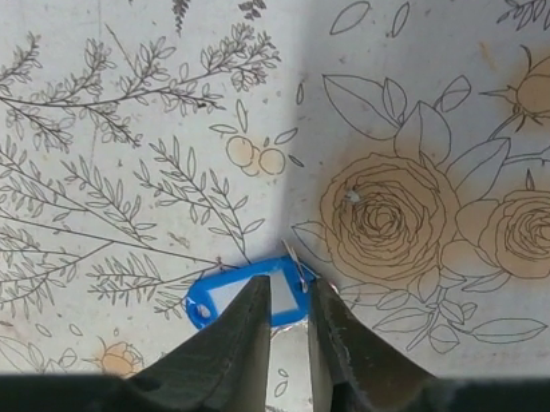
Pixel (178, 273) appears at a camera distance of 17.9 cm.
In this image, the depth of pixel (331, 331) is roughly 10.0 cm.
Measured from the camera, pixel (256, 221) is 16.5 cm away.
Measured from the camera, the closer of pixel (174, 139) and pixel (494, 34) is pixel (494, 34).
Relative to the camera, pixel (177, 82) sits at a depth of 16.0 cm.
